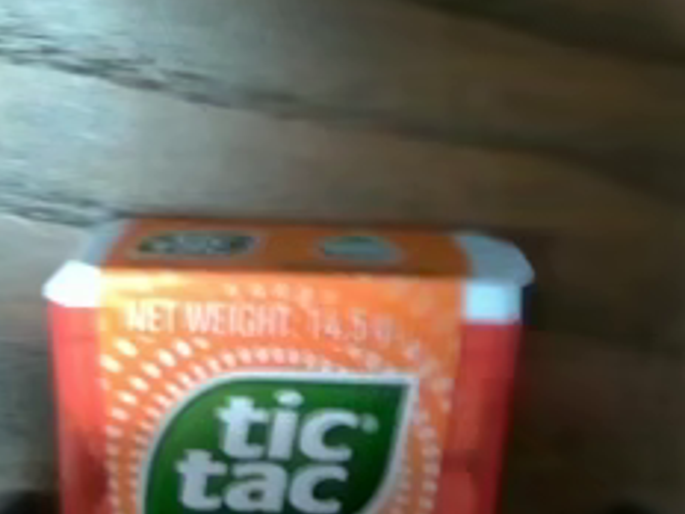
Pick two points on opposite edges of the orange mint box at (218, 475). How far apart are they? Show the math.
Actual span ≈ 3.6 cm
Edge pixels: (63, 475), (497, 475)
Span in pixels = 497 - 63 = 434 px
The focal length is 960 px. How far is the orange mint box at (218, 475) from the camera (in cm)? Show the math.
Distance from the camera = focal length × actual span / span in pixels = 960 × 3.6 / 434 = 8.0 cm
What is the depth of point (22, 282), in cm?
9.3
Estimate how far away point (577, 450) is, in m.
0.096
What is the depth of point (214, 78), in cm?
8.8
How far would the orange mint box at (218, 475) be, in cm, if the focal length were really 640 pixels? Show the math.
Distance from the camera = focal length × actual span / span in pixels = 640 × 3.6 / 434 = 5.3 cm
